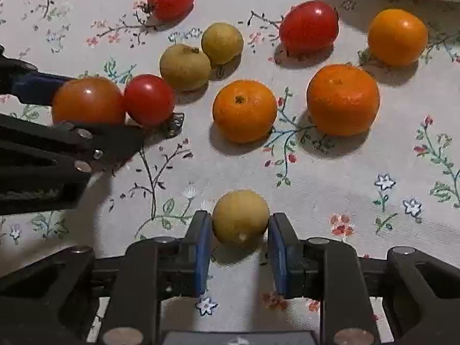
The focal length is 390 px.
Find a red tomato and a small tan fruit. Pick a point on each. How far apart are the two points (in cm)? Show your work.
Red tomato: pixel (150, 98), depth ≈ 20.6 cm
Small tan fruit: pixel (185, 67), depth ≈ 21.8 cm
Difference in the image plane ≈ 2.5 cm
Depth difference = 21.8 − 20.6 = 1.2 cm
Distance = √(difference in the image plane² + depth difference²) = √(2.5² + 1.2²) = 2.8 cm
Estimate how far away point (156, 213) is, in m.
0.196
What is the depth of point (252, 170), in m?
0.198
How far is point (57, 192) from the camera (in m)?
0.141
